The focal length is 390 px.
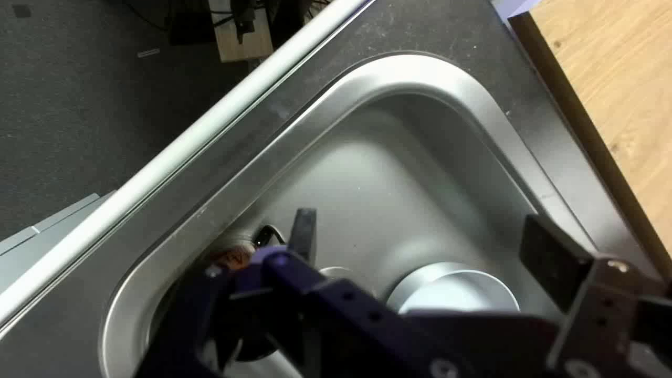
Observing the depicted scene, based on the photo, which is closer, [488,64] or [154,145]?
[488,64]

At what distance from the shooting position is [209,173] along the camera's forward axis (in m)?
0.291

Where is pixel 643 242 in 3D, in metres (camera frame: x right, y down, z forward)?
(0.306, 0.054, 0.387)

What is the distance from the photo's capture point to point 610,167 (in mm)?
354

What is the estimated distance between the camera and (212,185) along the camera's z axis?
0.294m

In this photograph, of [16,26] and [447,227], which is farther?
[16,26]

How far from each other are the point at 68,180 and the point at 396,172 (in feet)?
3.606

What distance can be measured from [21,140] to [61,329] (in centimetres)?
110.7

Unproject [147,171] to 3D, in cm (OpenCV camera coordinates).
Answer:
(-14.5, -1.3, 29.1)

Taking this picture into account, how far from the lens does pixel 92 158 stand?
1155 millimetres

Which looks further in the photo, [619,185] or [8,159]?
[8,159]

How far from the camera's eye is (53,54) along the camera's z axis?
1.086 m

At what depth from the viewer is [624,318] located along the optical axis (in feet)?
0.285

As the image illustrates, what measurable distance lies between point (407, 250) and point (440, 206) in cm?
7.6

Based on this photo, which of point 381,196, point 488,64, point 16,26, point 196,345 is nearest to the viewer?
point 196,345

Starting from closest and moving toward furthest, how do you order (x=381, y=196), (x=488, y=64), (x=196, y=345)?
(x=196, y=345), (x=488, y=64), (x=381, y=196)

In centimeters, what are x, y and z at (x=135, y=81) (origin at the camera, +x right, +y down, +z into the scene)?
(-60.6, -32.3, 114.7)

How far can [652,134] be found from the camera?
0.352 m

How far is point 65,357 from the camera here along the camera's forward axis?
0.955 feet

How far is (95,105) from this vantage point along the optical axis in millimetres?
1134

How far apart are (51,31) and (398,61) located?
119.9cm

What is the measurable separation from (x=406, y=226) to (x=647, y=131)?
27.4 cm

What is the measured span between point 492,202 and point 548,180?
84 mm
